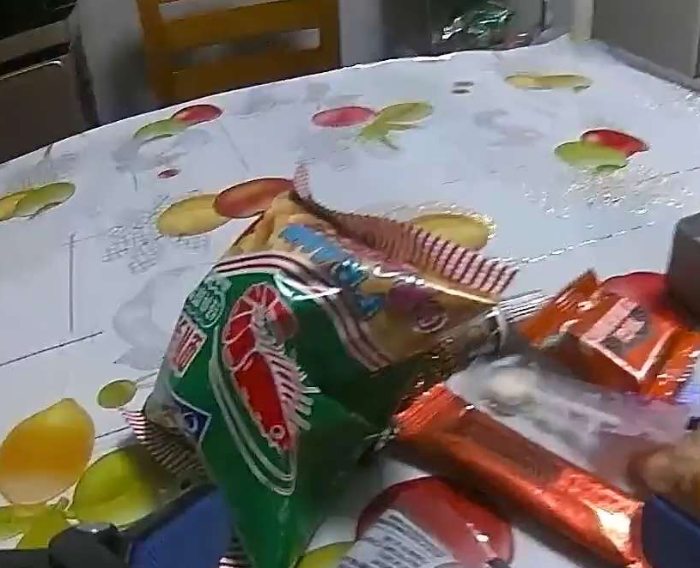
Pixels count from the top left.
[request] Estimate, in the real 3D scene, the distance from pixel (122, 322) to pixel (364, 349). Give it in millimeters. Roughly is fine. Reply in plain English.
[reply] Around 194 millimeters, point to point.
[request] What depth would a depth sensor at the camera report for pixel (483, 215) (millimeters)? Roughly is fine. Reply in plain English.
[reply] The depth is 390 millimeters.
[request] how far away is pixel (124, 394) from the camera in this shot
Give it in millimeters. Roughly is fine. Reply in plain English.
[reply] Roughly 285 millimeters.
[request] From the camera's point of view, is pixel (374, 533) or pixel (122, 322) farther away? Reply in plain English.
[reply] Probably pixel (122, 322).
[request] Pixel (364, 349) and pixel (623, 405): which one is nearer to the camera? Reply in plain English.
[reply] Should be pixel (364, 349).
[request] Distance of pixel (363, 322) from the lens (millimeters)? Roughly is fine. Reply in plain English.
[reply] The camera is 186 millimeters from pixel (363, 322).
